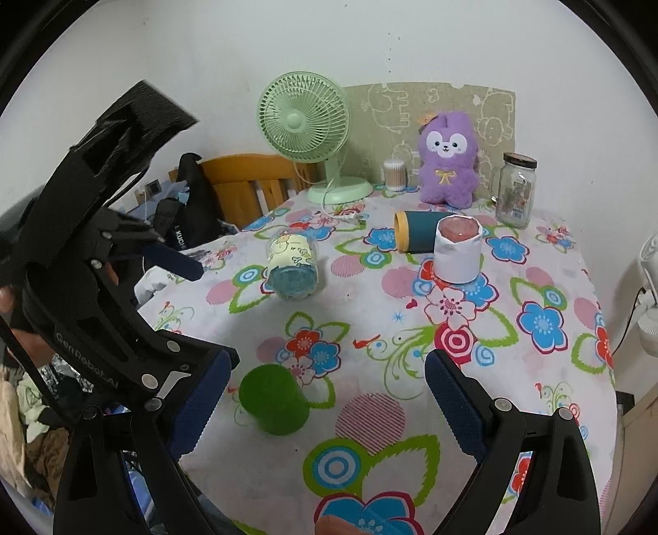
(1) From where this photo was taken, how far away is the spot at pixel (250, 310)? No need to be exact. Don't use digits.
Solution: Thirty-three centimetres
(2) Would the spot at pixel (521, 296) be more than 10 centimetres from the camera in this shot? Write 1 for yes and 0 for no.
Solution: 1
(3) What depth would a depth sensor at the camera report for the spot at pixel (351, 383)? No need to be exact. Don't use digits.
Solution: Twenty-two centimetres
